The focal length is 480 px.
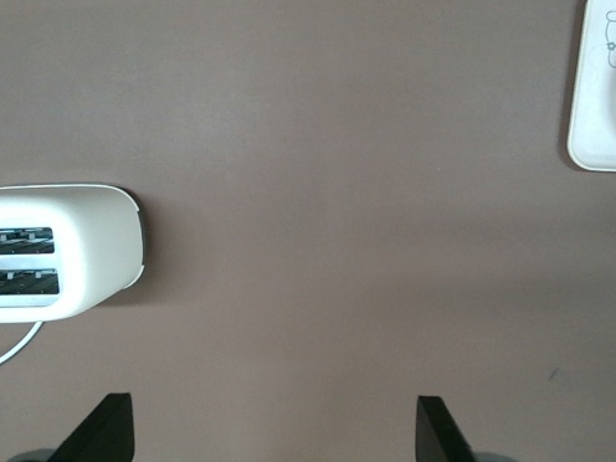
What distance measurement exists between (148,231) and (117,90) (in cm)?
18.0

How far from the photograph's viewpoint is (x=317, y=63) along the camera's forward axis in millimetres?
587

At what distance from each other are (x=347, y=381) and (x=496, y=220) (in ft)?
0.94

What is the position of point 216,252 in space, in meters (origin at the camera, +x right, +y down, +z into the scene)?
(-0.118, 0.028, 0.623)

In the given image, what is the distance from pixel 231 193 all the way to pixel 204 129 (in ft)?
0.28

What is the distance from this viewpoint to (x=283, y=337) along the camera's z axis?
637mm

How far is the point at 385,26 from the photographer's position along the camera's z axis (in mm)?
579

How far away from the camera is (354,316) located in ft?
2.07

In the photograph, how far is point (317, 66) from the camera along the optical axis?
0.59 m

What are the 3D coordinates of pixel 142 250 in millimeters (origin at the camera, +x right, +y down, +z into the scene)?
(-210, 24, 607)

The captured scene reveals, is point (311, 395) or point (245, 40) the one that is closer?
point (245, 40)

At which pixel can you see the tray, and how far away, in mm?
(599, 126), 583 mm

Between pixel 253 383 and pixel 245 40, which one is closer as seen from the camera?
pixel 245 40

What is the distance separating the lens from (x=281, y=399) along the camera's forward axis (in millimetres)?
649

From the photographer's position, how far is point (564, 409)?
64.0 cm

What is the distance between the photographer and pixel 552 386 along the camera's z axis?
2.086 feet

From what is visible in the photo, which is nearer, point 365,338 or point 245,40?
point 245,40

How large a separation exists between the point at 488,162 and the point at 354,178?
6.57 inches
